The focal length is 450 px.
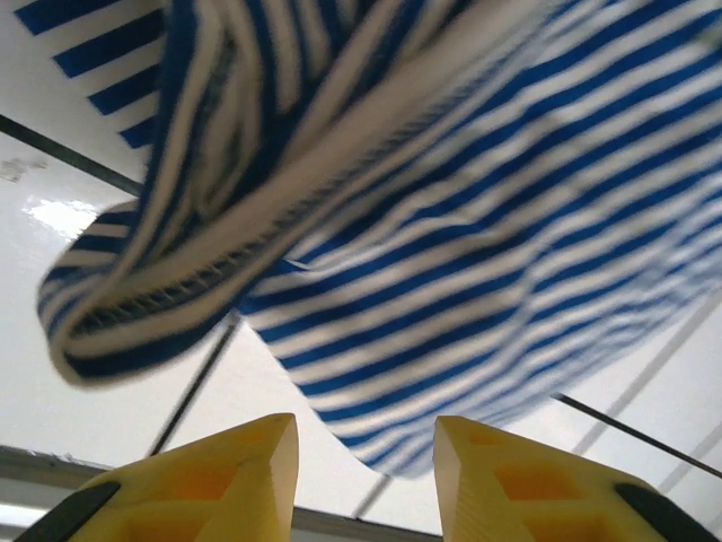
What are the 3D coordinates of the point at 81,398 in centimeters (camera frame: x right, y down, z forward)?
(-9.1, 4.1, 14.4)

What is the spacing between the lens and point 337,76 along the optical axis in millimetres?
108

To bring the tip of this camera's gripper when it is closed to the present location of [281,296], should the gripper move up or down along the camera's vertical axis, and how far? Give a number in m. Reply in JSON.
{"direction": "up", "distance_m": 0.027}

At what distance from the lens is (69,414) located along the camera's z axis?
14.6cm

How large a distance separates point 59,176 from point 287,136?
0.205 ft

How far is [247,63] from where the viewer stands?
3.99 inches

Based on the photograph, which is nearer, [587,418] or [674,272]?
[674,272]

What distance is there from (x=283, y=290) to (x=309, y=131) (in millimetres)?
55

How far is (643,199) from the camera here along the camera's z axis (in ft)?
0.55

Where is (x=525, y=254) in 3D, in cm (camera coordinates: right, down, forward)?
(6.0, -0.7, 16.1)

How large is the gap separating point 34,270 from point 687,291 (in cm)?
25.2

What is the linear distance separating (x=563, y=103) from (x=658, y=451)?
0.741 feet

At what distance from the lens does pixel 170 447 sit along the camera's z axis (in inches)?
6.40

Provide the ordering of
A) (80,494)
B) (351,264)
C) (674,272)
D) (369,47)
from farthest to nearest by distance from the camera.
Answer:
(674,272), (351,264), (369,47), (80,494)

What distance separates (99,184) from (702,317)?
26.4cm

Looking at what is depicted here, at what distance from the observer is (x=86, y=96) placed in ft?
0.36

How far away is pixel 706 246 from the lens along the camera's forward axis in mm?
188

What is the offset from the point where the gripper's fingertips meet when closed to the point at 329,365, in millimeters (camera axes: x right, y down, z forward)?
(-11, -3, 60)

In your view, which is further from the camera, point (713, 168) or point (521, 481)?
point (713, 168)

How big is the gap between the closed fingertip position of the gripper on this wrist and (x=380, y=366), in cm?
6.4

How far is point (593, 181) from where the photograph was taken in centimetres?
15.9

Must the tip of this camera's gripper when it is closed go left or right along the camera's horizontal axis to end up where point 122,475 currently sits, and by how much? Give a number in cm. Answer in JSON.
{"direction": "left", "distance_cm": 3.7}

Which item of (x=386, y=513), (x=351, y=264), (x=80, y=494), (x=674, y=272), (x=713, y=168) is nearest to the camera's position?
(x=80, y=494)

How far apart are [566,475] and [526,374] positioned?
0.13m

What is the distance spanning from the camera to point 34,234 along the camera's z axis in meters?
0.12

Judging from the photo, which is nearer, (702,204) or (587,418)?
(702,204)

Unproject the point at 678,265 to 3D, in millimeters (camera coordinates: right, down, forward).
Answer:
(136, -3, 188)
